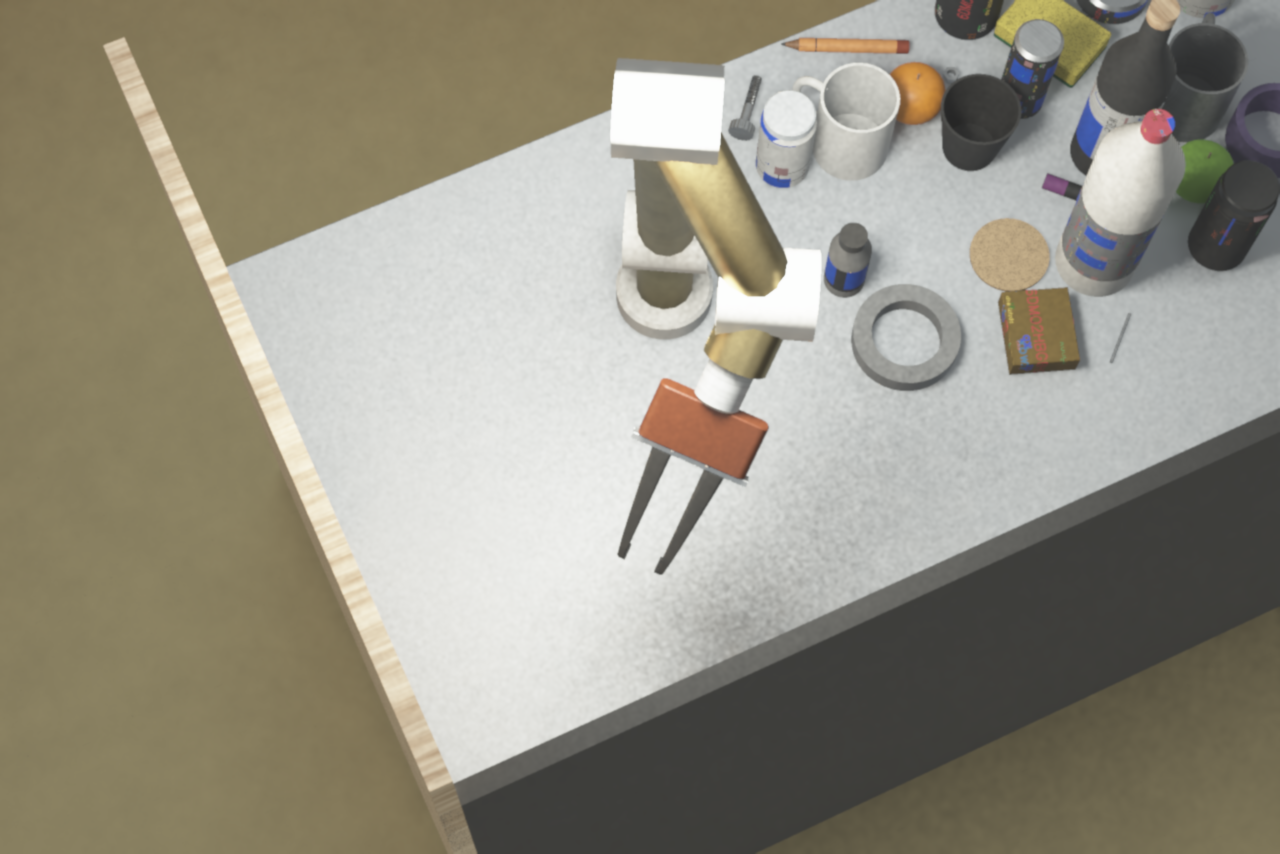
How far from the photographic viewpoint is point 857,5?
330.2 centimetres

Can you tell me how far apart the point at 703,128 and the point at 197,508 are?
144.6 cm

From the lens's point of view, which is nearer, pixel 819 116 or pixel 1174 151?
pixel 1174 151

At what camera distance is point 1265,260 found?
245.3cm

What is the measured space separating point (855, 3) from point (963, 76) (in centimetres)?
90.5

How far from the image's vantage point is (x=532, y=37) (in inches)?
129.07

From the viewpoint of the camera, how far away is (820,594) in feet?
7.586

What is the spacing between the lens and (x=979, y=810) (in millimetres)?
2876

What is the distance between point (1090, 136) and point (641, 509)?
736mm

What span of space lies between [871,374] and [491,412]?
0.408 metres

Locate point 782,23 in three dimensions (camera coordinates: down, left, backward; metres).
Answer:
(-0.594, -0.210, -3.290)

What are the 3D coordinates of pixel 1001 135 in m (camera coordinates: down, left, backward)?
(-0.322, -0.400, -2.473)

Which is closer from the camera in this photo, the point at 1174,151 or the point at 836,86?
the point at 1174,151

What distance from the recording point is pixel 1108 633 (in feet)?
8.359

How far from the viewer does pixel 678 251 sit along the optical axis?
2.239 m

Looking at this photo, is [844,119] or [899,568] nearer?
[899,568]

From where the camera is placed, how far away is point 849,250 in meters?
2.340

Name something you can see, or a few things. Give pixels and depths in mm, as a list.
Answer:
- can (1033, 63): 2395 mm
- sponge (1072, 28): 2520 mm
